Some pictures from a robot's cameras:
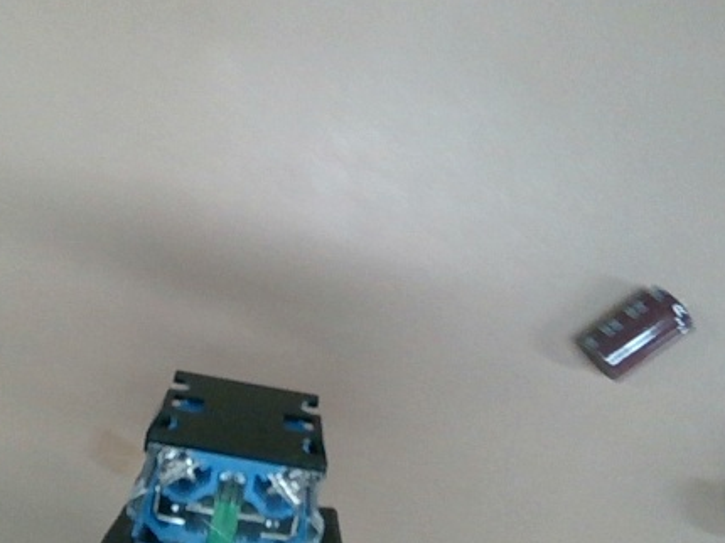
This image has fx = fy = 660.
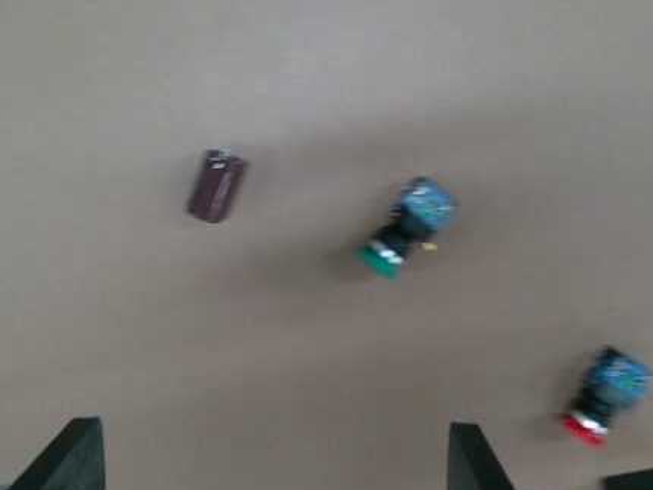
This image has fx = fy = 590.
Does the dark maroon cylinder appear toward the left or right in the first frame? right
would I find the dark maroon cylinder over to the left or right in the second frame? left
